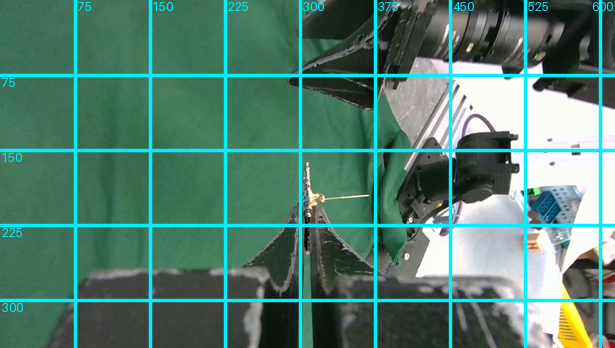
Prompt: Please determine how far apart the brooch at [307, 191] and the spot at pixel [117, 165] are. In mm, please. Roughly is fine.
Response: 214

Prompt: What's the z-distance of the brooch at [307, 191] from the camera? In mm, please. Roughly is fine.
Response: 141

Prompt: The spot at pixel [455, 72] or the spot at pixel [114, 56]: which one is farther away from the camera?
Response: spot at pixel [455, 72]

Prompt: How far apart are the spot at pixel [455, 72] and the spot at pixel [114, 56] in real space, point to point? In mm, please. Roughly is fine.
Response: 656

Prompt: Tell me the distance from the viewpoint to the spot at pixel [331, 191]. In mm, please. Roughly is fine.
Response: 407

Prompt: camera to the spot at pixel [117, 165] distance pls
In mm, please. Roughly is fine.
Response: 272

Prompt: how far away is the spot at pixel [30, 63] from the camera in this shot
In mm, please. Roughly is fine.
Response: 253

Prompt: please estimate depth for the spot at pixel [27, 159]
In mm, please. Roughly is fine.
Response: 238

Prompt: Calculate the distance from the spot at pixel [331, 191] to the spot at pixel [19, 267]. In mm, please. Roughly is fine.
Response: 302

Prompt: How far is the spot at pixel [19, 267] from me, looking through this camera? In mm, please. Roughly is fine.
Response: 222

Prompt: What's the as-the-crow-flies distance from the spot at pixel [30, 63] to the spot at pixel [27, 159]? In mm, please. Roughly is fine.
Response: 81

